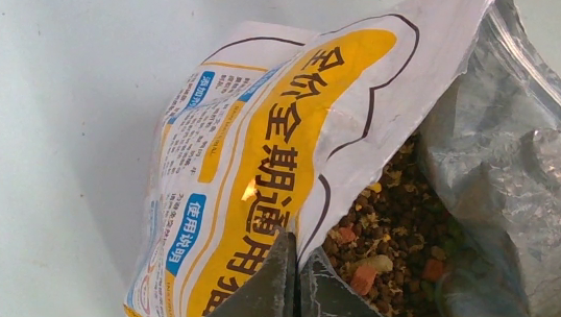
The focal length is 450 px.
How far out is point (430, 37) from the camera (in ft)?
0.50

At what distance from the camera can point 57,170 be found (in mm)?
437

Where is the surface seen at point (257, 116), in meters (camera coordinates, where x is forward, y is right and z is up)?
(0.177, -0.009, 0.016)

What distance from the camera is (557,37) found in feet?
1.33

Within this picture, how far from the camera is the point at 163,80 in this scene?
43.8 centimetres

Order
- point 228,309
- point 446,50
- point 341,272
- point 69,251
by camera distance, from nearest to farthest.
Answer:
point 228,309, point 446,50, point 341,272, point 69,251

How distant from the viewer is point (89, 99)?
1.454 ft

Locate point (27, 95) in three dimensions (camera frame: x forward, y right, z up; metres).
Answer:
(0.450, -0.243, 0.060)

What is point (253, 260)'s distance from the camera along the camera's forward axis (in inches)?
6.03

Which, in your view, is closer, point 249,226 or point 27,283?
point 249,226

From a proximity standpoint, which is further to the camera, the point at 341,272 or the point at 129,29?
the point at 129,29

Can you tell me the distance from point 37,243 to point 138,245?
9.8cm

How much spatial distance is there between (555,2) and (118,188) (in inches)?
17.40

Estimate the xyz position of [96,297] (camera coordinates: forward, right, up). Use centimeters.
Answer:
(41.6, -17.0, -13.0)

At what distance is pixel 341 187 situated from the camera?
0.13 metres

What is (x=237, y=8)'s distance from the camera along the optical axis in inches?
17.33

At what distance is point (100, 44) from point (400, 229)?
0.34 m

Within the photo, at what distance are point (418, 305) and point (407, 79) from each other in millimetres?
182

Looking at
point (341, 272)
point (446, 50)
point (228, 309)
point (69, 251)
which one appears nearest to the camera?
point (228, 309)

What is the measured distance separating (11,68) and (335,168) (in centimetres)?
43.3

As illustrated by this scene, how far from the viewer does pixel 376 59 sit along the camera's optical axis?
0.514 ft

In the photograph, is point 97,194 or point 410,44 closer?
point 410,44

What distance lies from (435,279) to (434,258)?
14 millimetres
